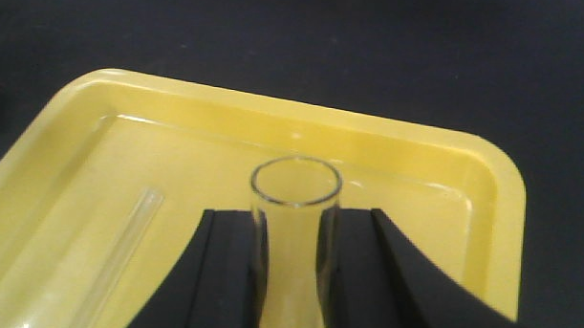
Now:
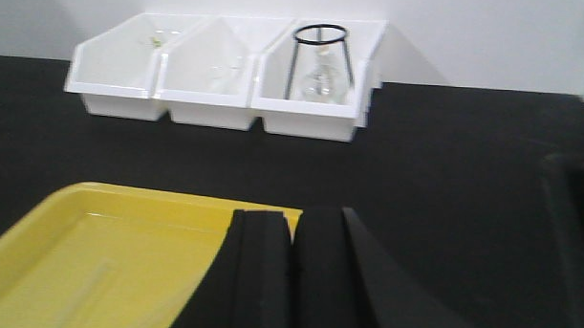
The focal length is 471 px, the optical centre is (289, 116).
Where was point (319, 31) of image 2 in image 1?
out of view
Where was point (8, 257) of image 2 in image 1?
[8, 197]
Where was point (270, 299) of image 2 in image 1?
on the gripper
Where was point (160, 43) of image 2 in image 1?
out of view
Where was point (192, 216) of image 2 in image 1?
[267, 130]
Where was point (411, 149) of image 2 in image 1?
out of view
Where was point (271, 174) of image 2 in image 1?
[382, 44]
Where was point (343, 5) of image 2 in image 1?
out of view
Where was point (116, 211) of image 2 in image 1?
[155, 114]
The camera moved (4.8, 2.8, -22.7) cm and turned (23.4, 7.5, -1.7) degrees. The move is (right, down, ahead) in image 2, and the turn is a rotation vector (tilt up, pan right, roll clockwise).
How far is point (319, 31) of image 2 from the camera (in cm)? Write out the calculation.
In image 1: out of view, so can't triangulate
Depth by eye ~ 74.4 cm
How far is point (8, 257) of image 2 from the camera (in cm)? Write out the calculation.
In image 1: (8, 197)
Lens distortion: small
With the camera's turn undone = (8, 197) rotated by (-23.4, -7.5, 1.7) degrees = (-155, 434)
Shift in y = 434 - 257 = 177 px
Pixels from centre = 434 - 116 = 318 px
Depth = (focal length * move down - pixels from centre * move ahead) / shift = (471 * 2.8 - 318 * (-22.7)) / 177 = (1318.8 - (-7218.6)) / 177 = 8537.4 / 177 = 48.2 cm
